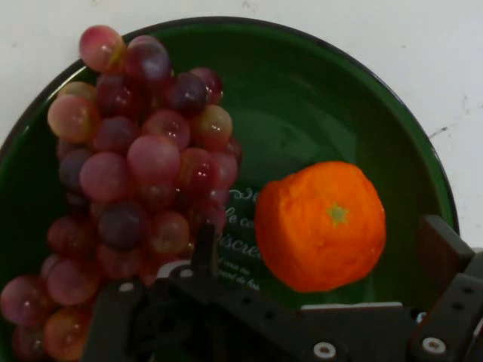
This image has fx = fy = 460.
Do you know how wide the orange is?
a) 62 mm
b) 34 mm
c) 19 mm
a)
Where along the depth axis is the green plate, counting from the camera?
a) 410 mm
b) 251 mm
b)
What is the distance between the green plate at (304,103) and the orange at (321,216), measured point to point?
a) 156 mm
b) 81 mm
b)
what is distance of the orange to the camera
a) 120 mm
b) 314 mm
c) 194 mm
c)
